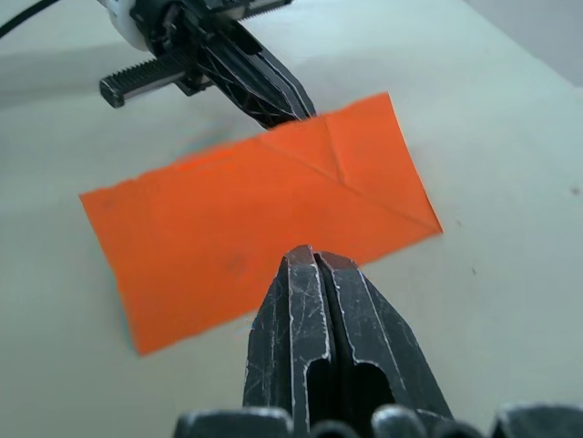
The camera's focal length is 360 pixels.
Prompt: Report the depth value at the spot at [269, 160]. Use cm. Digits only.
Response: 16.2

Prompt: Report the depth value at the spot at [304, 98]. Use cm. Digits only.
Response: 16.9

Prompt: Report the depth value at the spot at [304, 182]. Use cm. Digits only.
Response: 15.9

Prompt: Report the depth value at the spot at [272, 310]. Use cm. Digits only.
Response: 7.0

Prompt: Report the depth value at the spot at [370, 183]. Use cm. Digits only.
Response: 16.3

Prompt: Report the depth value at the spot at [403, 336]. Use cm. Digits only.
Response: 6.4

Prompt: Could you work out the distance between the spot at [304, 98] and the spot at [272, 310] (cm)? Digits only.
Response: 12.4

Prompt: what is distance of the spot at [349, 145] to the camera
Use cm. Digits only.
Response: 16.6

